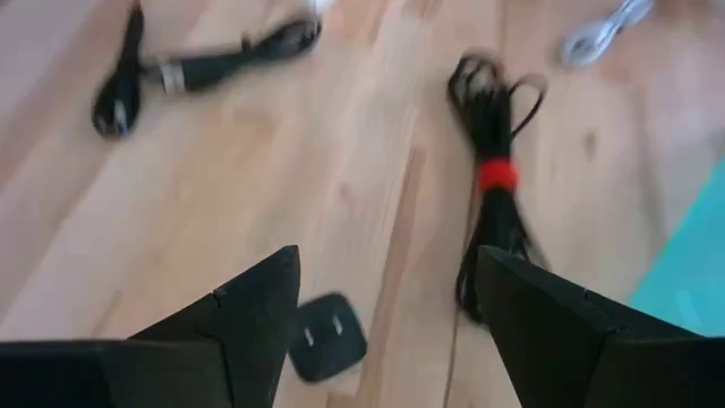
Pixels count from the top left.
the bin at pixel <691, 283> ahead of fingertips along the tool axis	9.6 centimetres
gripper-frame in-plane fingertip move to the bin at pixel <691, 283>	19.1 centimetres to the right and 6.9 centimetres down
